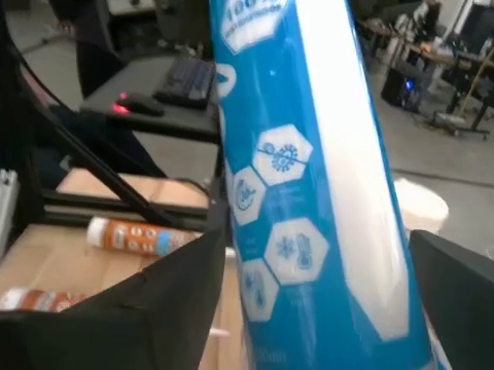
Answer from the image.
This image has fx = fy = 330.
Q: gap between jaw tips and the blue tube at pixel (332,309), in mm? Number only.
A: 26
